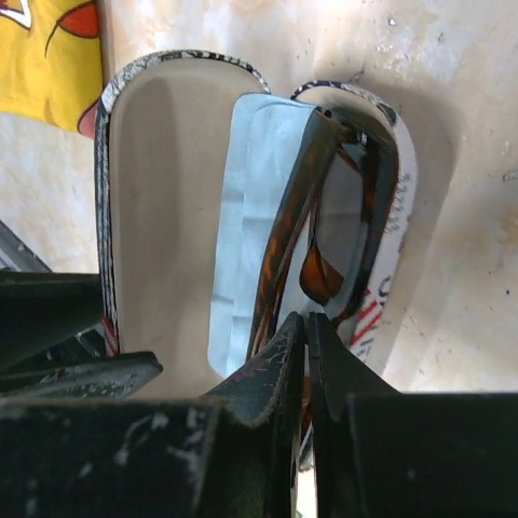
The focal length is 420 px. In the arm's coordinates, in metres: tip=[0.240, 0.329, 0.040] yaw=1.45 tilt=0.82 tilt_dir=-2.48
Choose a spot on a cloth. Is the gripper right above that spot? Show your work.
Cloth: pixel (37, 49)
Going straight down, the gripper lands at: (353, 294)
Error right in the image ≈ -0.181 m
Error up in the image ≈ 0.101 m
Image right, in the arm's axes = (cos(yaw), sin(yaw)) = (cos(1.45), sin(1.45)) = (0.121, 0.993)
Image up, in the arm's axes = (-sin(yaw), cos(yaw)) = (-0.993, 0.121)
Move = error right × image right + error up × image up = -0.181 × (0.121, 0.993) + 0.101 × (-0.993, 0.121) = (-0.122, -0.168) m
New position = tip + move = (0.240, 0.329) + (-0.122, -0.168) = (0.118, 0.161) m
Length of the move = √((-0.122)² + (-0.168)²) = 0.208 m
Lined up (within 0.02 m)? 0.208 ≥ 0.02, so no
